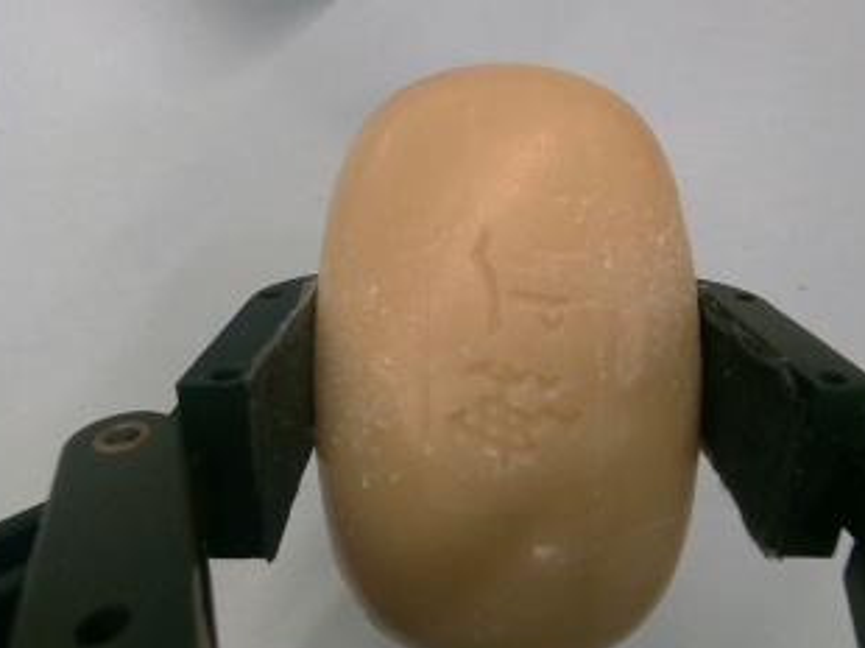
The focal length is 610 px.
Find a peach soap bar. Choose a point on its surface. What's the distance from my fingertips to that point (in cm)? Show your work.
Where the fingertips would meet: at (490, 309), depth ≈ 10.8 cm
Peach soap bar: at (509, 356), depth ≈ 7.7 cm
Ahead = object depth − fingertip depth = 7.7 − 10.8 = -3.1 cm
Right of the fingertips ≈ 0.1 cm
Down from the fingertips ≈ 0.7 cm
Straight-line distance = √(ahead² + right² + down²) = √((-3.1)² + 0.1² + 0.7²) = 3.2 cm
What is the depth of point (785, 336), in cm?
8.3
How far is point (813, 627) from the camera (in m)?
0.16
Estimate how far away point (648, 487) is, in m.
0.08
